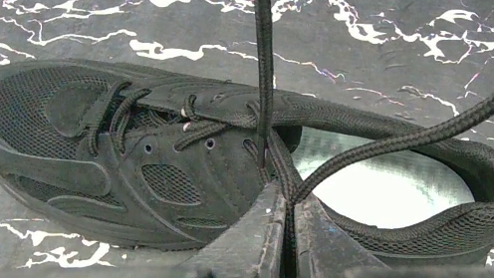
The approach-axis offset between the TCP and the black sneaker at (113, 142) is 4 centimeters.
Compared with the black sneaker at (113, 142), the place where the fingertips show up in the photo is lower.
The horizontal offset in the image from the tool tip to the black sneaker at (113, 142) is 8 centimeters left.
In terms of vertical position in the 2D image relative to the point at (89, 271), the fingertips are further up.
